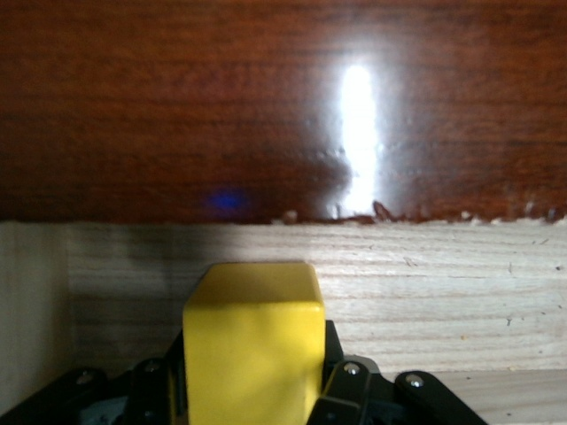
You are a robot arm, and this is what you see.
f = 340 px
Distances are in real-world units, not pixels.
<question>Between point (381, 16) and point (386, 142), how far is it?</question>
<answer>2.9cm</answer>
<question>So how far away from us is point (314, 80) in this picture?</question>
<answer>8.0cm</answer>
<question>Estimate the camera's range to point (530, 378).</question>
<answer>18.9cm</answer>
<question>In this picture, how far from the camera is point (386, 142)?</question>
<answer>8.3cm</answer>
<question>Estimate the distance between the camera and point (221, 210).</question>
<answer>8.1cm</answer>
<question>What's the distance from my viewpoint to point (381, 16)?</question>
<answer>7.9cm</answer>
